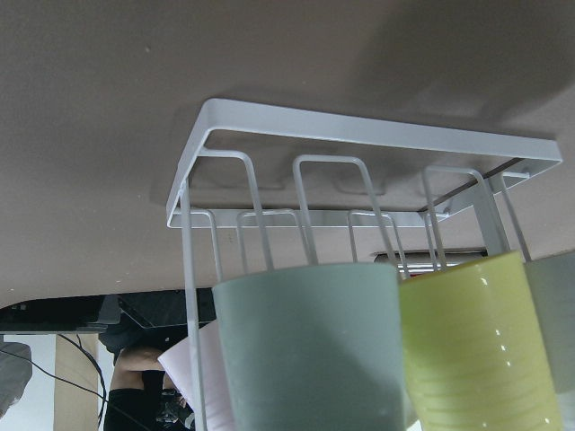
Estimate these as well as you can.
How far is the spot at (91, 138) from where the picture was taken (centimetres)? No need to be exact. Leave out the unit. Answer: 19
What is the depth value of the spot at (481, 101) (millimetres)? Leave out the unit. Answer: 205
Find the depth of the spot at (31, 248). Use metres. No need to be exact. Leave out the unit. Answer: 0.33
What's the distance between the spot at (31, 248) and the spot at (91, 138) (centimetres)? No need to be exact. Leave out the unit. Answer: 19
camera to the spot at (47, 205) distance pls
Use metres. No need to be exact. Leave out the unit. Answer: 0.25
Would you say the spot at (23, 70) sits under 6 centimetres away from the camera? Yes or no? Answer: no
